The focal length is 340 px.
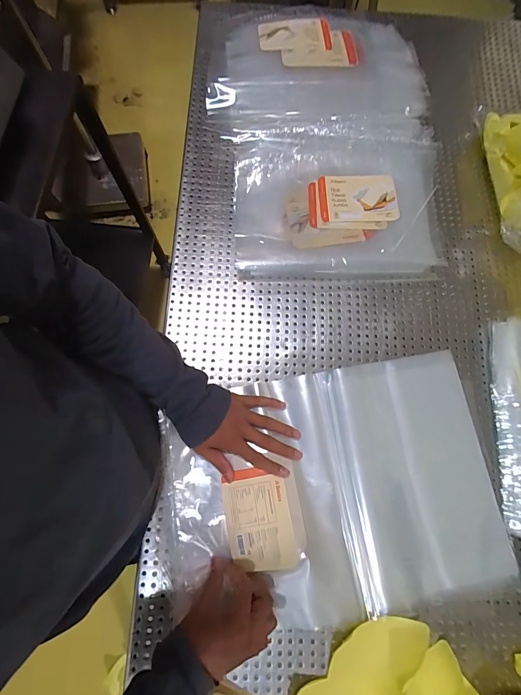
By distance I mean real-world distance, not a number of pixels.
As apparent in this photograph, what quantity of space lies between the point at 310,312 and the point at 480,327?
0.892ft

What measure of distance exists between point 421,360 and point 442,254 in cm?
18.5

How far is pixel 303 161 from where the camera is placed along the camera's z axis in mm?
571

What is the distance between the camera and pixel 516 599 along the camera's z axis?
0.47 meters

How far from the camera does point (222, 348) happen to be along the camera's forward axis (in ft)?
1.73

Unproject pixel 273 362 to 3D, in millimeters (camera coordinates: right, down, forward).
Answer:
(20, 23, 525)

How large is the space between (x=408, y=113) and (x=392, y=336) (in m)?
0.39

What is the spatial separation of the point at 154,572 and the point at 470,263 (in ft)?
2.19

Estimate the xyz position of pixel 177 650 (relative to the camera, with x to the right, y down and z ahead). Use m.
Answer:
(-0.089, 0.324, 0.368)

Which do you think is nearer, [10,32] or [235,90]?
[235,90]

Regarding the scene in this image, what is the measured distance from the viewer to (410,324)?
544 millimetres

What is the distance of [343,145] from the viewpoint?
0.57 meters

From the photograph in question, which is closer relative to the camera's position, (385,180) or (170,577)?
(170,577)

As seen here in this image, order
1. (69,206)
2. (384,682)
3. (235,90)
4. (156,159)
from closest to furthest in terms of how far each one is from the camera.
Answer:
1. (384,682)
2. (235,90)
3. (69,206)
4. (156,159)

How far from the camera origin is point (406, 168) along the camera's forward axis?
0.57 m

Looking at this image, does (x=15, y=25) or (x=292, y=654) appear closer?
(x=292, y=654)

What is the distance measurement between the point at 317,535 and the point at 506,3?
264.4 cm

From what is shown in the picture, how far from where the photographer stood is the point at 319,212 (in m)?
0.56

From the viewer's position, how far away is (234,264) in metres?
0.54

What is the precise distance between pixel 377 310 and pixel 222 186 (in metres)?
0.34

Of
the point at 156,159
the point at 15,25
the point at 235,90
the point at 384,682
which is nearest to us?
the point at 384,682

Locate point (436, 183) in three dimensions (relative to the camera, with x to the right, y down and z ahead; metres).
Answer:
(0.310, -0.289, 0.592)

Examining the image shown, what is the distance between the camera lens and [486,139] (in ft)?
1.93
